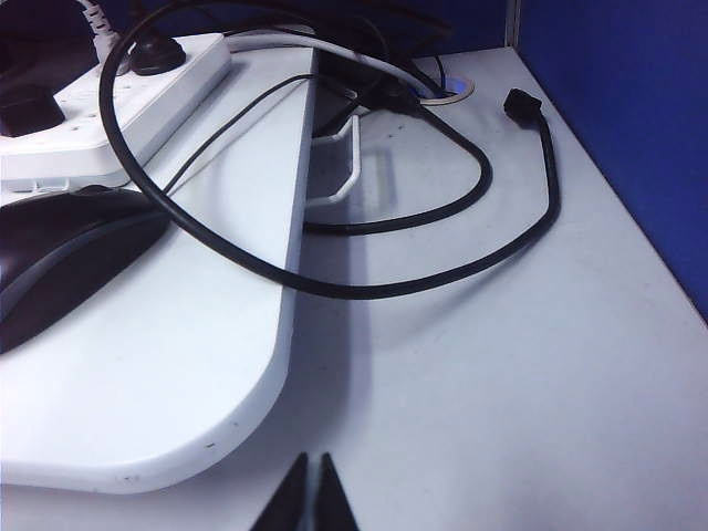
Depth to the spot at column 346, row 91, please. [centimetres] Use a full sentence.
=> The camera sees the spot at column 346, row 91 at a depth of 45.9 cm.
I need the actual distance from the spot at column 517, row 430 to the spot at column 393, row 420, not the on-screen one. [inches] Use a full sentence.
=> The estimated distance from the spot at column 393, row 420 to the spot at column 517, row 430 is 2.1 in.
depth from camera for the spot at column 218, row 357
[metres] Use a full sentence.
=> From the viewpoint of this photo, the spot at column 218, row 357 is 0.187 m away.
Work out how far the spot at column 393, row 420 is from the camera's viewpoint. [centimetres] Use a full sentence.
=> Measured from the camera, the spot at column 393, row 420 is 22.2 cm away.
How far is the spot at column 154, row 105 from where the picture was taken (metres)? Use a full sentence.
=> The spot at column 154, row 105 has a depth from the camera of 0.312 m.
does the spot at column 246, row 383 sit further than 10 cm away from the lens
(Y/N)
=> Y
